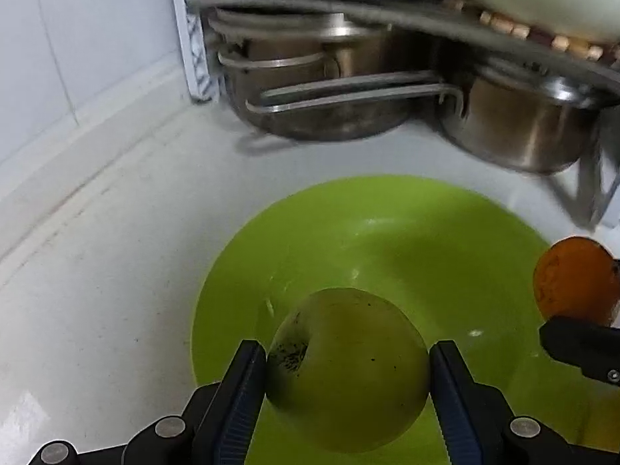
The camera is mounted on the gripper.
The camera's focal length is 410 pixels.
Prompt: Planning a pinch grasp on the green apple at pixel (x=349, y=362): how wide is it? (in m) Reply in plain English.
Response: To fit around the green apple at pixel (x=349, y=362), the fingers should spread 0.044 m.

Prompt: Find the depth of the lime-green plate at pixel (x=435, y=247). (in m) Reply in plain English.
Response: Along the camera's viewing axis, the lime-green plate at pixel (x=435, y=247) is 0.263 m out.

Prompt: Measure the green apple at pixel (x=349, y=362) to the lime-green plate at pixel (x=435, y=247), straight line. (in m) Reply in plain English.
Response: As the crow flies, the green apple at pixel (x=349, y=362) to the lime-green plate at pixel (x=435, y=247) is 0.178 m.

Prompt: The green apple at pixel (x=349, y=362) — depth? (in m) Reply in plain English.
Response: Seen from the camera, the green apple at pixel (x=349, y=362) lies at a depth of 0.096 m.

